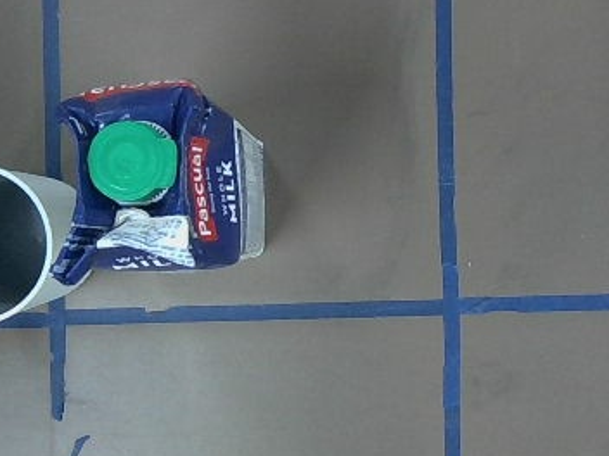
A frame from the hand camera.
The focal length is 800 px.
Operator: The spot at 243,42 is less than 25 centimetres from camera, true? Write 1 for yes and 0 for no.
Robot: 0
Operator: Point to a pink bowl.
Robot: I can't find the pink bowl in this picture.
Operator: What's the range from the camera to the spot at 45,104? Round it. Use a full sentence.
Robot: In this image, the depth of the spot at 45,104 is roughly 50 centimetres.
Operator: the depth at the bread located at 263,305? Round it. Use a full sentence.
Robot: I can't find the bread in this picture.
